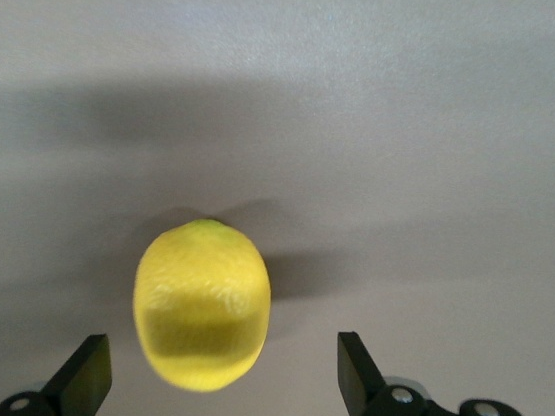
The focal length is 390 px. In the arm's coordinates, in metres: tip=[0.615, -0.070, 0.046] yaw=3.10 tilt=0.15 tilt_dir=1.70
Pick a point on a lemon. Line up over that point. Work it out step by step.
Lemon: pixel (203, 304)
Where the gripper would land: (224, 338)
Error right in the image ≈ -0.007 m
Error up in the image ≈ 0.022 m
Image right, in the arm's axes = (cos(yaw), sin(yaw)) = (cos(3.10), sin(3.10)) = (-0.999, 0.042)
Image up, in the arm's axes = (-sin(yaw), cos(yaw)) = (-0.042, -0.999)
Move = error right × image right + error up × image up = -0.007 × (-0.999, 0.042) + 0.022 × (-0.042, -0.999) = (0.006, -0.022) m
New position = tip + move = (0.615, -0.070) + (0.006, -0.022) = (0.621, -0.092) m
Distance to move = √(0.006² + (-0.022)²) = 0.023 m
Lined up to begin with (within 0.02 m)? 0.023 ≥ 0.02, so no
